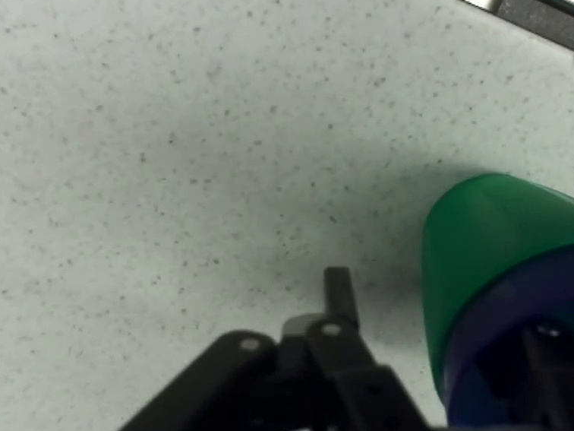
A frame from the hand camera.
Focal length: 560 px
point <282, 213> distance from lens	22.7 cm
the green cup near <473, 241> farther than the blue cup near <572, 267> by	3.3 cm
distance from camera to point <323, 146>	21.4 cm
point <208, 106> depth from viewpoint	20.8 cm
distance the green cup near <473, 241> to the blue cup near <572, 267>	3.6 cm
line length point <208, 106> to point <282, 213>	5.1 cm
